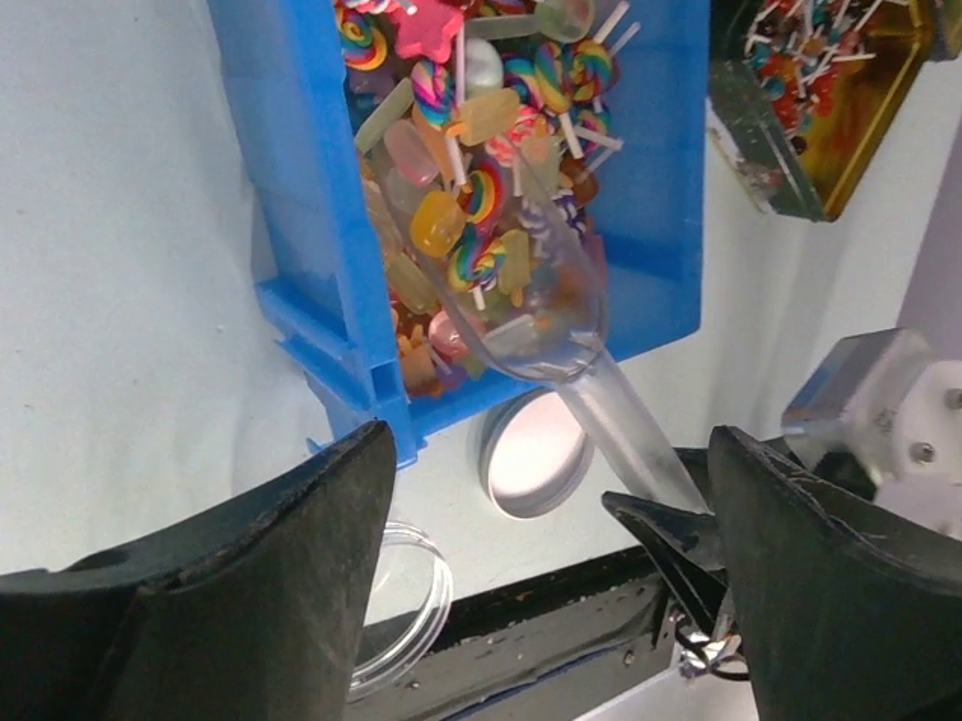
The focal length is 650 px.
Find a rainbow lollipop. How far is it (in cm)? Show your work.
Pixel: (551, 74)
Edges: (541, 44), (573, 154)
Size in the image = √((573 - 541)² + (154 - 44)²) = 115 px
Physical size ≈ 4.1 cm
Distance from the camera = focal length · physical size / size in the image = 650 · 4.1 / 115 = 23.2 cm
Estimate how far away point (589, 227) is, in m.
0.299
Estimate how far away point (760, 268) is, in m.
0.507
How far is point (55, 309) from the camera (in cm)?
22.7
